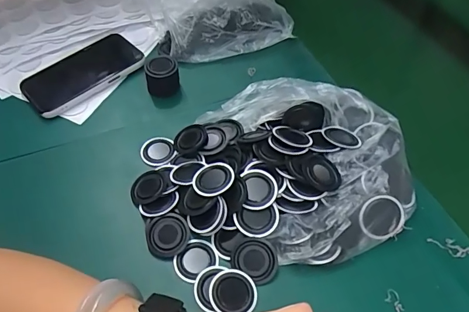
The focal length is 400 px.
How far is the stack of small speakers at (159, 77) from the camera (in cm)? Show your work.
Edges: (161, 55), (161, 98)
Actual size ≈ 5.2 cm
Size in pixels = 98 − 55 = 43 px
Distance from the camera = focal length × actual size / size in pixels = 400 × 5.2 / 43 = 48.4 cm
